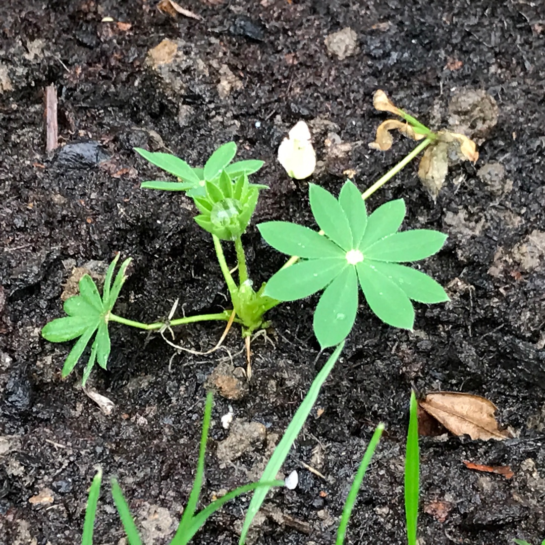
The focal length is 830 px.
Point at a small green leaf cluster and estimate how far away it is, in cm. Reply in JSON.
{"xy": [354, 261], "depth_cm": 18.9}
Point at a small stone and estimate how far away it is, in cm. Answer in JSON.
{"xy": [240, 440], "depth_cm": 19.8}
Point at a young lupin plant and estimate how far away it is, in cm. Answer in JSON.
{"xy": [301, 276], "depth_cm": 18.5}
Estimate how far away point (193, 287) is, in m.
0.221
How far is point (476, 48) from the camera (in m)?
0.240
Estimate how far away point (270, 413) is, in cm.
20.3
